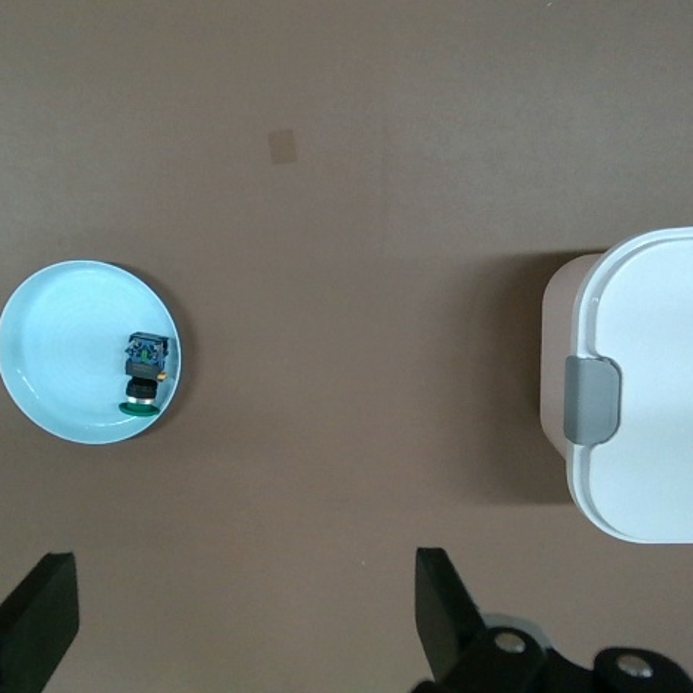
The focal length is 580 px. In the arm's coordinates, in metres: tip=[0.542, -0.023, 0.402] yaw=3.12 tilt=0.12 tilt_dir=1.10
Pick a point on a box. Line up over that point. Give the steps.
Box: at (667, 382)
Spot straight below the gripper: (297, 324)
Gap right in the image ≈ 0.268 m
Gap up in the image ≈ -0.020 m
Image right, in the arm's axes = (cos(yaw), sin(yaw)) = (cos(3.12), sin(3.12)) = (-1.000, 0.022)
Image up, in the arm's axes = (-sin(yaw), cos(yaw)) = (-0.022, -1.000)
Move = gap right · image right + gap up · image up = 0.268 · (-1.000, 0.022) + (-0.020) · (-0.022, -1.000) = (-0.268, 0.026) m
New position = tip + move = (0.542, -0.023) + (-0.268, 0.026) = (0.274, 0.003) m
Distance to move = √((-0.268)² + 0.026²) = 0.269 m
Already lined up (within 0.02 m)? 0.269 ≥ 0.02, so no
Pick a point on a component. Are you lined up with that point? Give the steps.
Component: at (145, 376)
Spot straight below the gripper: (297, 324)
Gap right in the image ≈ -0.146 m
Gap up in the image ≈ -0.043 m
Image right, in the arm's axes = (cos(yaw), sin(yaw)) = (cos(3.12), sin(3.12)) = (-1.000, 0.022)
Image up, in the arm's axes = (-sin(yaw), cos(yaw)) = (-0.022, -1.000)
Move = gap right · image right + gap up · image up = -0.146 · (-1.000, 0.022) + (-0.043) · (-0.022, -1.000) = (0.147, 0.040) m
New position = tip + move = (0.542, -0.023) + (0.147, 0.040) = (0.689, 0.017) m
Distance to move = √(0.147² + 0.040²) = 0.152 m
Lined up (within 0.02 m)? 0.152 ≥ 0.02, so no
